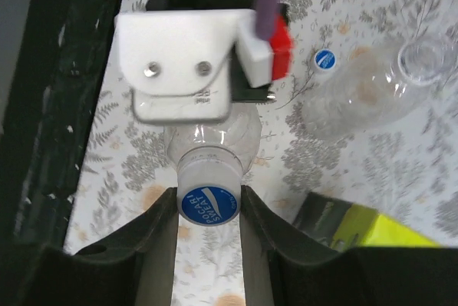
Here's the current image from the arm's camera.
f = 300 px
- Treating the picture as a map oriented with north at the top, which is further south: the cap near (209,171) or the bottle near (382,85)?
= the cap
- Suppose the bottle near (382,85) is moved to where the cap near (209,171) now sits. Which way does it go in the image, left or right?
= left
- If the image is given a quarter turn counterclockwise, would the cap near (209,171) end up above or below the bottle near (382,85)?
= below
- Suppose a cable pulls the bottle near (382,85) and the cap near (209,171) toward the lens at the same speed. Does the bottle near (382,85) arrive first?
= no
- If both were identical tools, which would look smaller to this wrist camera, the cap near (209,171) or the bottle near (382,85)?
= the bottle
